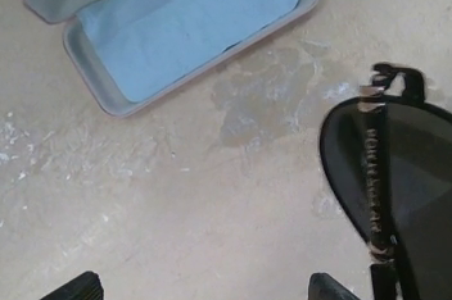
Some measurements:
Prompt: Should you shift left or right to be lined up with the sunglasses at (444, 209)?
Response: right

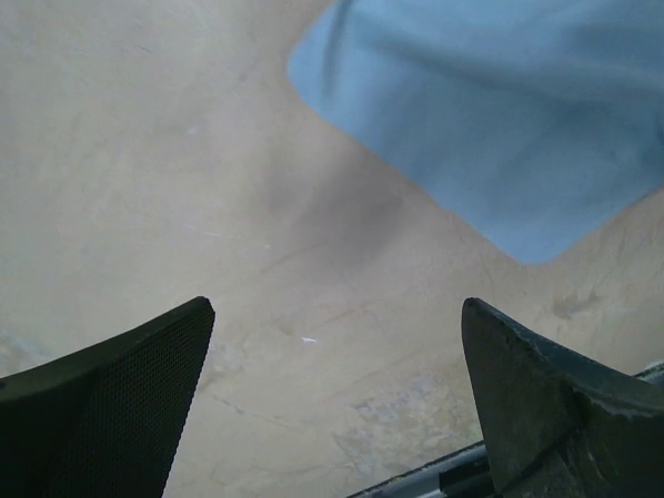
Prompt: Should you shift left or right to be lined up with the cloth at (522, 99)?
Response: right

